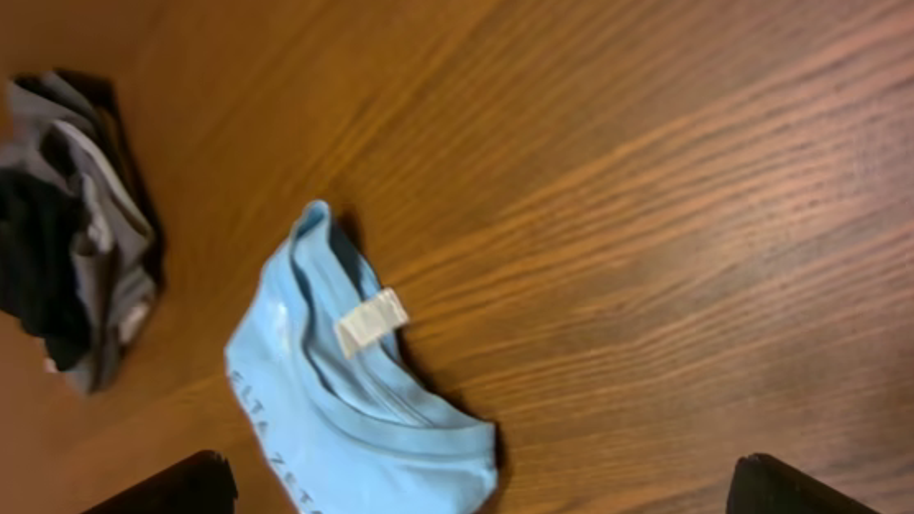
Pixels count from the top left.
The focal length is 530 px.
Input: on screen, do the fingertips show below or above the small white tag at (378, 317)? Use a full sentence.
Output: In the photo, the fingertips are below the small white tag at (378, 317).
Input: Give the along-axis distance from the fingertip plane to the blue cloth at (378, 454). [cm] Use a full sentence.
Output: The approach depth from the fingertips to the blue cloth is about 17.2 cm.
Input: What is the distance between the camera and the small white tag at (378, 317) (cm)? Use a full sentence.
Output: The small white tag at (378, 317) sits 35.5 cm from the camera.
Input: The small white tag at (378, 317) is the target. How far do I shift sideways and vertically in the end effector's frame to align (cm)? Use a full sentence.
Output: The sideways and vertical offset from the gripper's axis to the small white tag at (378, 317) is 7.0 cm to the left and 9.6 cm down.
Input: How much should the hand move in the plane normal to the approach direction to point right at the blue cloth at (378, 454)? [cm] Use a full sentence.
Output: In the tool frame, pointing the fingers straight at the blue cloth at (378, 454) calls for a shift of 6.2 cm to the left and 15.0 cm down.
